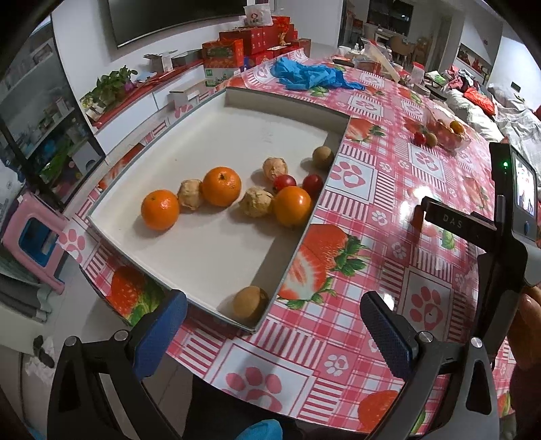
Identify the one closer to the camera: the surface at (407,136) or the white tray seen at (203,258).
the white tray seen at (203,258)
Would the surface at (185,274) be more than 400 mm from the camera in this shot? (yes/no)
no
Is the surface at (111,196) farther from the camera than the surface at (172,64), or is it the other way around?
the surface at (172,64)
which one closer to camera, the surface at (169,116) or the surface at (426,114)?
the surface at (169,116)
